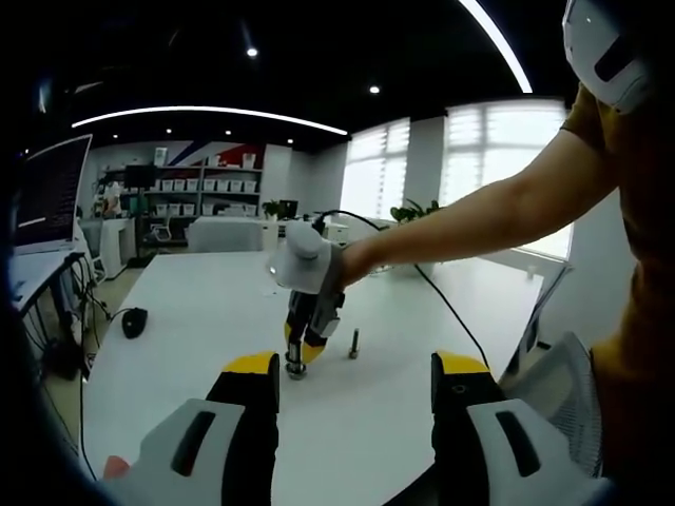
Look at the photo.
What is the distance between the point at (x=515, y=283) and the small bolt at pixel (x=355, y=344), measured point to point? Reply in plain English. The distance is about 129.2 cm.
depth check: the point at (x=371, y=205) beyond the small bolt at pixel (x=355, y=344)? yes
Any idea how far the point at (x=292, y=352) is from the point at (x=371, y=265)? Reply in plain English. Estimated: 18.1 cm.
Which is farther out, the point at (x=515, y=283) or the point at (x=256, y=361)? Reply in plain English. Farther: the point at (x=515, y=283)
